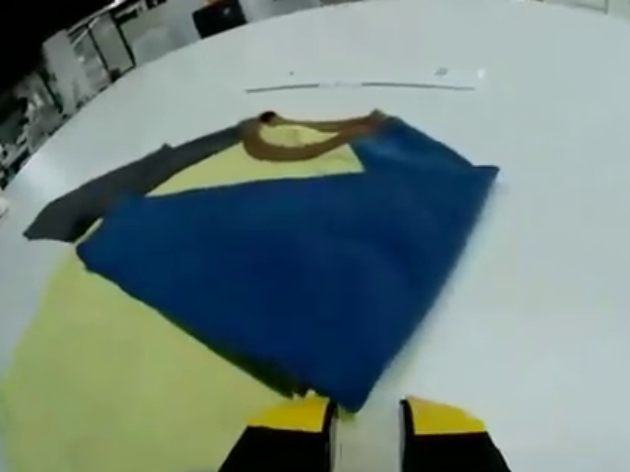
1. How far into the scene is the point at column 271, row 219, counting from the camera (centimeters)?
Around 20.1 centimeters.
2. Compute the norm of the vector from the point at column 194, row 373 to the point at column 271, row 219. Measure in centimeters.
Around 10.0 centimeters.
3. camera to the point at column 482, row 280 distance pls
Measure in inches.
Around 5.5 inches.
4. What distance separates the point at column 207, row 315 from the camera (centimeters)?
Around 17.1 centimeters.
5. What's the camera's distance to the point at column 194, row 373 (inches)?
Around 6.0 inches.
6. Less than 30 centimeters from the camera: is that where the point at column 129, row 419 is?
Yep.
